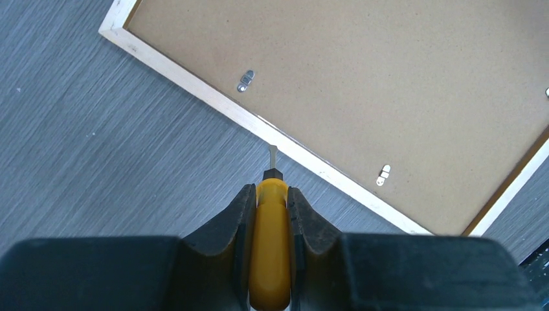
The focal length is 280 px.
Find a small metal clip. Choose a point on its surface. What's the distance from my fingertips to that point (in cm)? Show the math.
Where the fingertips would meet: at (269, 191), depth ≈ 14.9 cm
Small metal clip: at (248, 76), depth ≈ 26.1 cm
Ahead = object depth − fingertip depth = 26.1 − 14.9 = 11.2 cm
Right of the fingertips ≈ -2.1 cm
Down from the fingertips ≈ -9.4 cm
Straight-line distance = √(ahead² + right² + down²) = √(11.2² + (-2.1)² + (-9.4)²) = 14.8 cm
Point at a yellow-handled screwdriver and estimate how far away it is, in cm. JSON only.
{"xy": [269, 283], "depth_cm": 8.5}
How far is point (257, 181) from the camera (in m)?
0.292
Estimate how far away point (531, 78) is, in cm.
29.1
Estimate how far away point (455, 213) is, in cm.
31.7
